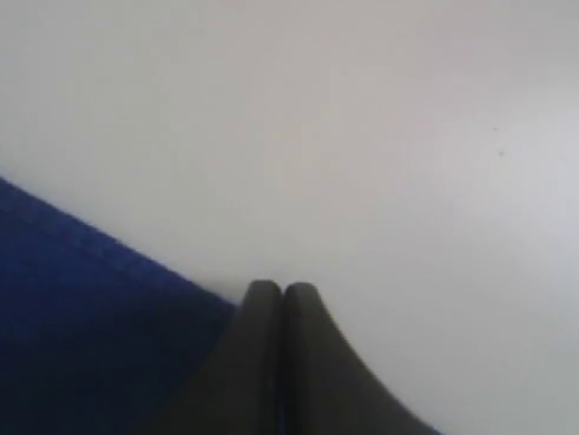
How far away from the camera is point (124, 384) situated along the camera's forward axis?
12.2 centimetres

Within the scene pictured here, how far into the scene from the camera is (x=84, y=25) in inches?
4.60

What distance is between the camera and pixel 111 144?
0.391 ft

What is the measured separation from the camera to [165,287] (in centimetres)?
12.2

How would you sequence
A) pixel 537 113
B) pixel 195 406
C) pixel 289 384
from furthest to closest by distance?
1. pixel 537 113
2. pixel 289 384
3. pixel 195 406

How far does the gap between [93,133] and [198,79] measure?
0.025 m

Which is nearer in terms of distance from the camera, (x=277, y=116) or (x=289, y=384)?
(x=289, y=384)

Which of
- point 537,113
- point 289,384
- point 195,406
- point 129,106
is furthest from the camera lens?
point 537,113

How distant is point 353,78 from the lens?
13.5 cm

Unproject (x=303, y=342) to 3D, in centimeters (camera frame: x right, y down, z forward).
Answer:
(0.2, 1.9, 9.3)

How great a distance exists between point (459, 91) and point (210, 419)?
104mm

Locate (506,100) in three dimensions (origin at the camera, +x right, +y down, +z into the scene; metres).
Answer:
(0.055, -0.030, 0.147)

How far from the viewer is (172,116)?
12.3 centimetres

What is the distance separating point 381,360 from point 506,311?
35 mm

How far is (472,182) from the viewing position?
145 millimetres

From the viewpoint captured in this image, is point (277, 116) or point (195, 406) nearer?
point (195, 406)

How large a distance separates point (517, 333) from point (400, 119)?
0.200ft

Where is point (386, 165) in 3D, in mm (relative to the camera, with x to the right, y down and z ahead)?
(23, -12, 138)

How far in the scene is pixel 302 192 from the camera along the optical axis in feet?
0.433

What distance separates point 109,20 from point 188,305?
62 mm

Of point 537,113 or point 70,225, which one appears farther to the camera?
point 537,113

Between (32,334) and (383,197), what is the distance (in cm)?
8.1

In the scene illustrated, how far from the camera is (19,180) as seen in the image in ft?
0.375
